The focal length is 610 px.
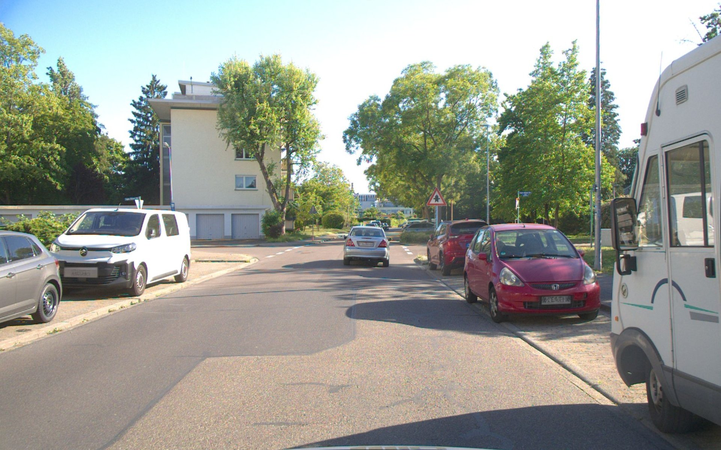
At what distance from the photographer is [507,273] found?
9.72 metres

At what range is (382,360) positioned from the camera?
695 centimetres

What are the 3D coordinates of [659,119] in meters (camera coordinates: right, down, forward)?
(2.09, -0.69, 4.34)

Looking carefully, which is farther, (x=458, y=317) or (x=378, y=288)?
(x=378, y=288)

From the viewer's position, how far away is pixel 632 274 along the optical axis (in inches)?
186

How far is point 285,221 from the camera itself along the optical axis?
196 ft

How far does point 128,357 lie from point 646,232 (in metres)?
5.85

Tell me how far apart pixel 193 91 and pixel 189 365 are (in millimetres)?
56904

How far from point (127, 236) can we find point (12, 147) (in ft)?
145

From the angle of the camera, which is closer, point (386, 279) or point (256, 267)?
point (386, 279)

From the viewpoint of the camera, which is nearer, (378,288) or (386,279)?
(378,288)

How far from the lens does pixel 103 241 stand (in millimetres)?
12938

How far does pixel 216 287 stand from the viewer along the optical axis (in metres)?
15.7

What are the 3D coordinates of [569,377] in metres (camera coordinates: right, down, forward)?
(2.10, 1.54, 6.27)

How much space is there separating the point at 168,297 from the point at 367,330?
660 centimetres

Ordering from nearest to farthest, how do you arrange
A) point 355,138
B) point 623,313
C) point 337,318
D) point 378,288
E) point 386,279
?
point 623,313 → point 337,318 → point 378,288 → point 386,279 → point 355,138

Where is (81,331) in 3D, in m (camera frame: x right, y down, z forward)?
(-4.33, 1.60, 9.23)

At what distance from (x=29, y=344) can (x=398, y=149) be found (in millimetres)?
41505

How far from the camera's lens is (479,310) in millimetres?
11241

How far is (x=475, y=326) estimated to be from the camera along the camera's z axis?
9.29 m

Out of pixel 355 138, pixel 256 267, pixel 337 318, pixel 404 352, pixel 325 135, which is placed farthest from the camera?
pixel 325 135

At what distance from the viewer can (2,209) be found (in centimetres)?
4791

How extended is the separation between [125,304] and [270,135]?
48.2 meters
